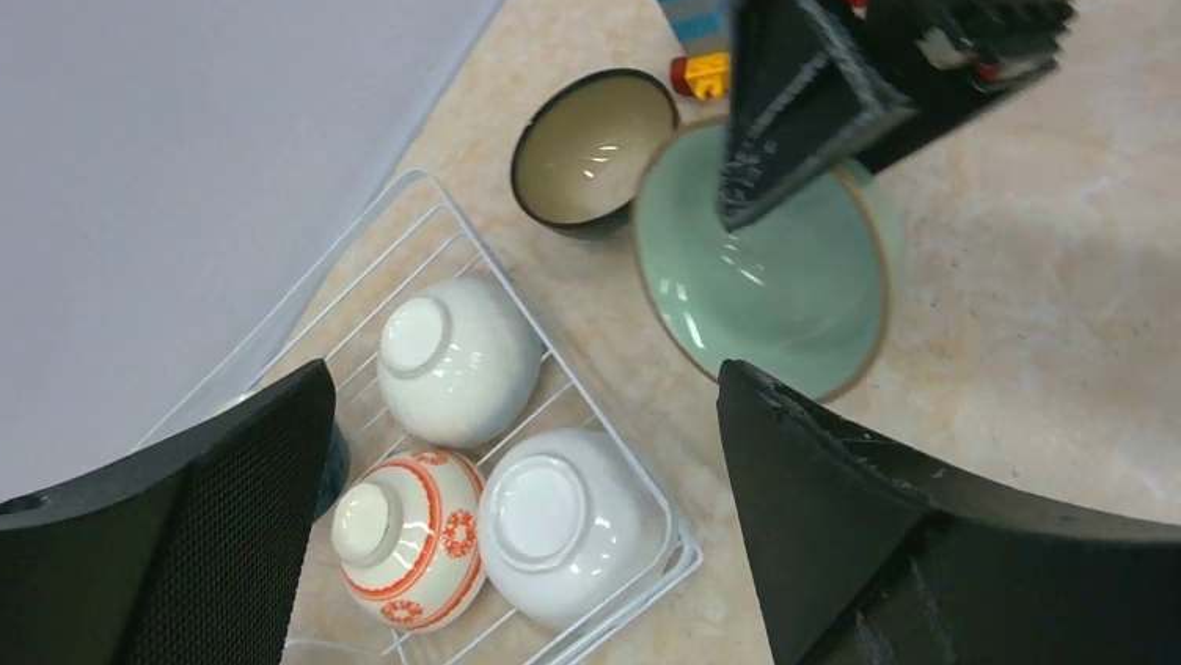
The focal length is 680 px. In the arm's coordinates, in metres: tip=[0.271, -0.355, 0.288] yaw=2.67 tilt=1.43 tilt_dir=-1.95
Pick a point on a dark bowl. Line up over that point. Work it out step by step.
Dark bowl: pixel (595, 132)
Going straight down, the gripper lands at: (808, 555)
Error right in the picture ≈ -0.081 m
Error up in the picture ≈ 0.290 m
Picture right, in the arm's axes = (cos(yaw), sin(yaw)) = (cos(2.67), sin(2.67)) = (-0.891, 0.454)
Picture up, in the arm's axes = (-sin(yaw), cos(yaw)) = (-0.454, -0.891)
Move = error right * picture right + error up * picture up = -0.081 * (-0.891, 0.454) + 0.290 * (-0.454, -0.891) = (-0.059, -0.295) m
New position = tip + move = (0.271, -0.355) + (-0.059, -0.295) = (0.212, -0.650) m
Length of the move = sqrt((-0.059)^2 + (-0.295)^2) = 0.301 m
Lined up before the move (within 0.02 m)? 0.301 >= 0.02, so no
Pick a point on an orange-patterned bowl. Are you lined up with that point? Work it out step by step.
Orange-patterned bowl: pixel (405, 516)
Going straight down, the gripper lands at: (808, 555)
Error right in the picture ≈ -0.202 m
Error up in the picture ≈ 0.027 m
Picture right, in the arm's axes = (cos(yaw), sin(yaw)) = (cos(2.67), sin(2.67)) = (-0.891, 0.454)
Picture up, in the arm's axes = (-sin(yaw), cos(yaw)) = (-0.454, -0.891)
Move = error right * picture right + error up * picture up = -0.202 * (-0.891, 0.454) + 0.027 * (-0.454, -0.891) = (0.168, -0.116) m
New position = tip + move = (0.271, -0.355) + (0.168, -0.116) = (0.439, -0.471) m
Length of the move = sqrt(0.168^2 + (-0.116)^2) = 0.204 m
Lined up (within 0.02 m)? 0.204 >= 0.02, so no
